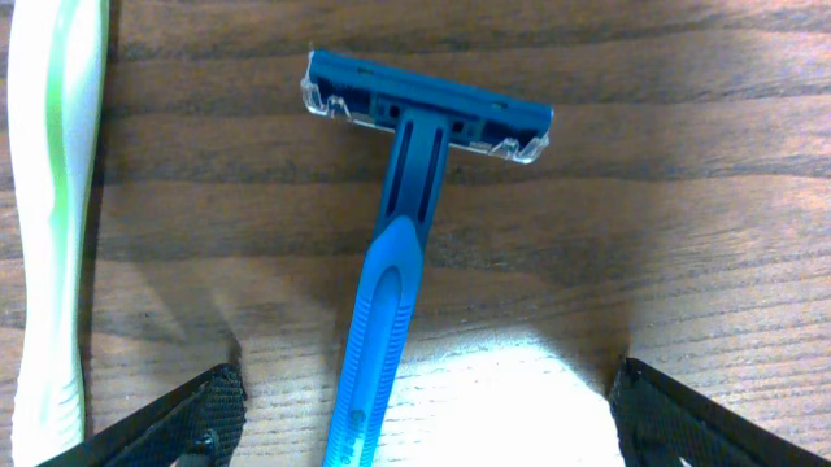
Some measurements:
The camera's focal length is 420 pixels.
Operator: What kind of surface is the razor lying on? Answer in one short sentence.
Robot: It is lying on a brown surface with a dark wood grain.
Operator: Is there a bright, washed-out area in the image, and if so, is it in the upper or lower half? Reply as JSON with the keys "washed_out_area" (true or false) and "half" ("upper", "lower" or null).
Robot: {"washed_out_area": true, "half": "lower"}
Operator: To point the jaws dead-on at the blue razor seen at <395, 265>, how much should they move horizontally and vertically in the tool frame? In metres, please.
Robot: 0.003 meters to the left, 0.038 meters up
Operator: Work out how much the end effector should move sideways and vertically to point at the green-and-white toothbrush seen at <53, 222>. In metres, please.
Robot: 0.065 meters to the left, 0.041 meters up
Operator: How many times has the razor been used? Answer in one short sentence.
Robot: I can't tell from the photo how many times the razor has been used.
